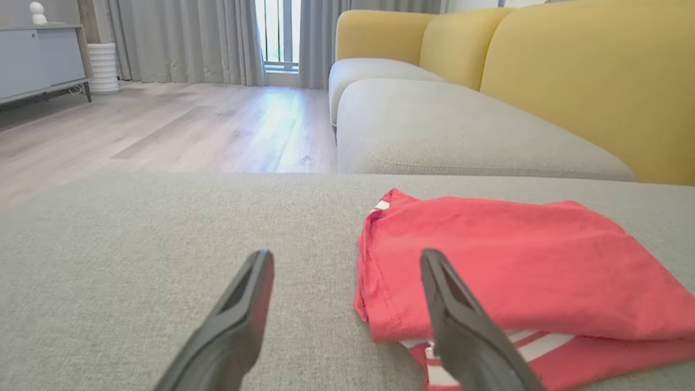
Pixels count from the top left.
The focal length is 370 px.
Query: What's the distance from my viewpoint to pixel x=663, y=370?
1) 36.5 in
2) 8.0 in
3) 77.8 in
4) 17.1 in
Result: 2)
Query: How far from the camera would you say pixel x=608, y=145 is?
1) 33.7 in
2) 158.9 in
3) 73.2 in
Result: 1)
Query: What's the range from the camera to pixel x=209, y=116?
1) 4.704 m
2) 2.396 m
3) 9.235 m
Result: 2)
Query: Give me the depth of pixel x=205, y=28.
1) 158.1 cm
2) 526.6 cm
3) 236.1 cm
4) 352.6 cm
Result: 4)
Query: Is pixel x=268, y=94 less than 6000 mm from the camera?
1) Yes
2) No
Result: 1)
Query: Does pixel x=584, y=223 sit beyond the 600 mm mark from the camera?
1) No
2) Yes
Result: 1)
